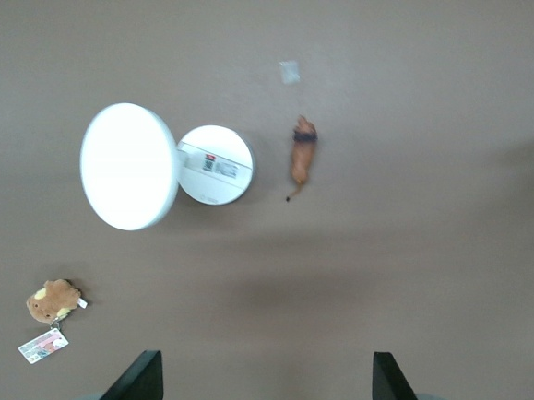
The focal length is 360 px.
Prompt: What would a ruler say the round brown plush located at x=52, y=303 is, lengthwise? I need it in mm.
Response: 79 millimetres.

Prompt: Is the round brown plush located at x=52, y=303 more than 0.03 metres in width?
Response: Yes.

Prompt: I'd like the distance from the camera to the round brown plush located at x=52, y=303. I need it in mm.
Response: 585 millimetres.

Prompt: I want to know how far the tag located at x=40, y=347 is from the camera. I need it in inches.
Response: 24.9 inches.

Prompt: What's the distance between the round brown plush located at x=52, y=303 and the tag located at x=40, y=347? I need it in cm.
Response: 11.4 centimetres.

